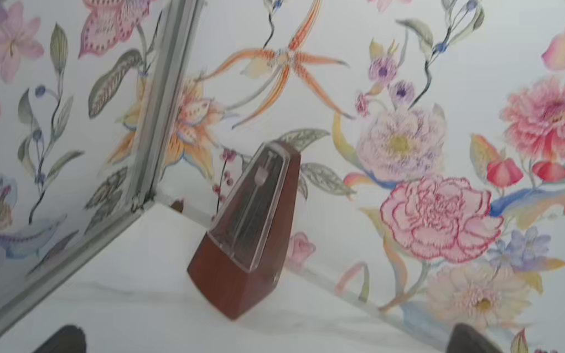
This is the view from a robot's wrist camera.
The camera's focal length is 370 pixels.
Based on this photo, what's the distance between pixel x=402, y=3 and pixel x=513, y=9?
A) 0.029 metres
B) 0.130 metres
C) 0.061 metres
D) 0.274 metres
B
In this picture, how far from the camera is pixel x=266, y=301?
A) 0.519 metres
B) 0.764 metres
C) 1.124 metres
A
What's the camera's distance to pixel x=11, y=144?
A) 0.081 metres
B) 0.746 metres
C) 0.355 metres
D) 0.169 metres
C
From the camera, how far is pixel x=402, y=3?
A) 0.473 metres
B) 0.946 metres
A
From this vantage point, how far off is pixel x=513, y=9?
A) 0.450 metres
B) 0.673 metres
A
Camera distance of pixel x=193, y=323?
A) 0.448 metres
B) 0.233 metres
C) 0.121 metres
A
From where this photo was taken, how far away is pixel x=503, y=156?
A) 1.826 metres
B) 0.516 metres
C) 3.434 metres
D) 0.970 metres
B
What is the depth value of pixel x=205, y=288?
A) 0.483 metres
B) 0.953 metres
A
